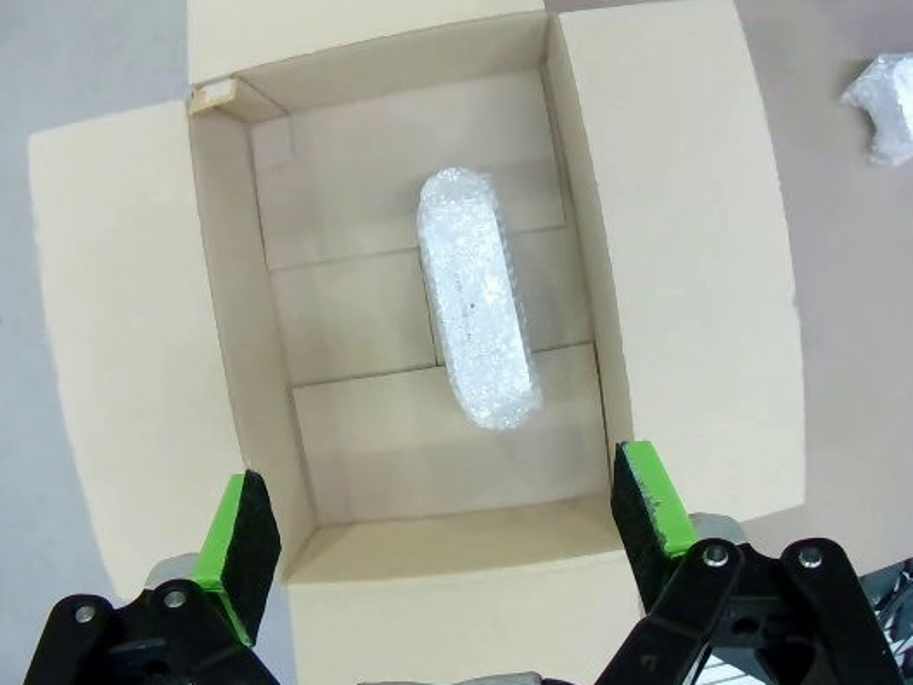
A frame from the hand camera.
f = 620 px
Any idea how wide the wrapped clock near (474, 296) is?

5.3 cm

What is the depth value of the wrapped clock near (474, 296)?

39.3 cm

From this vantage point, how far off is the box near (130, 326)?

39.0 cm

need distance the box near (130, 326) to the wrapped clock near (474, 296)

22.8 cm

